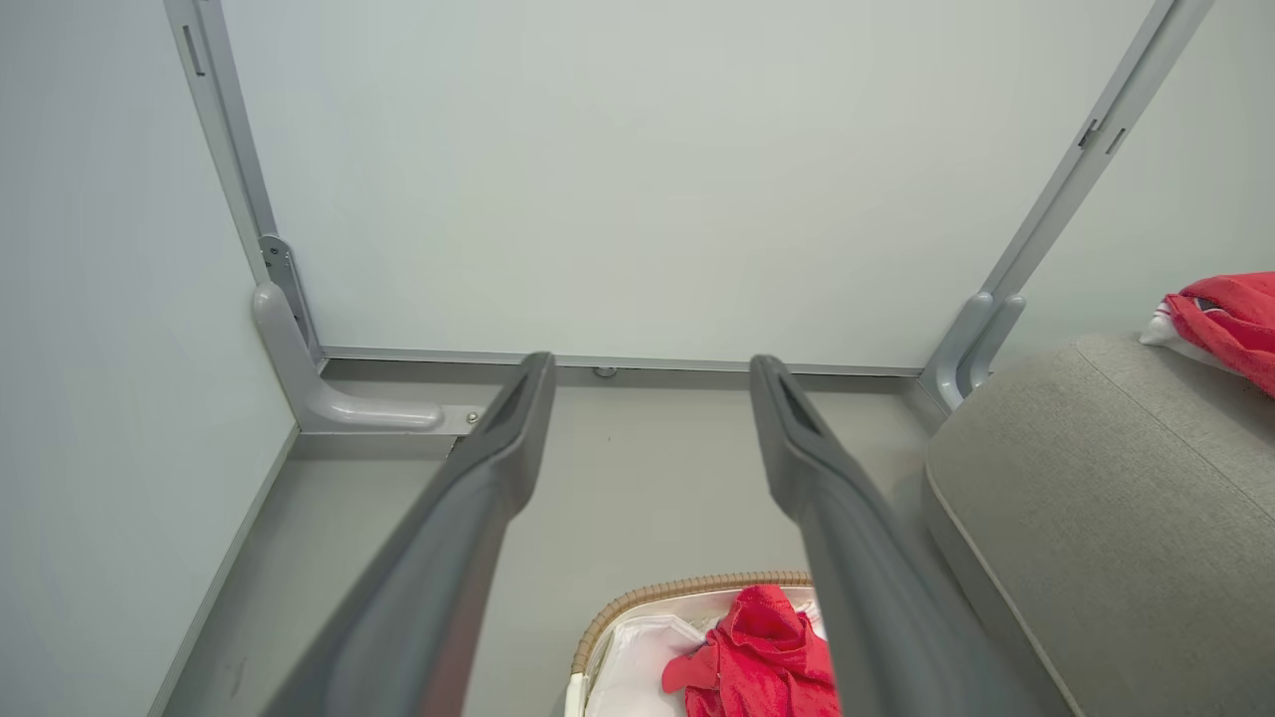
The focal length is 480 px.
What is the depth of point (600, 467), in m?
0.65
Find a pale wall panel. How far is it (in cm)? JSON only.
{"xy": [638, 178], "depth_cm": 55.4}
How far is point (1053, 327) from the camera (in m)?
0.81
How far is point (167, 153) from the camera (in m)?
0.32
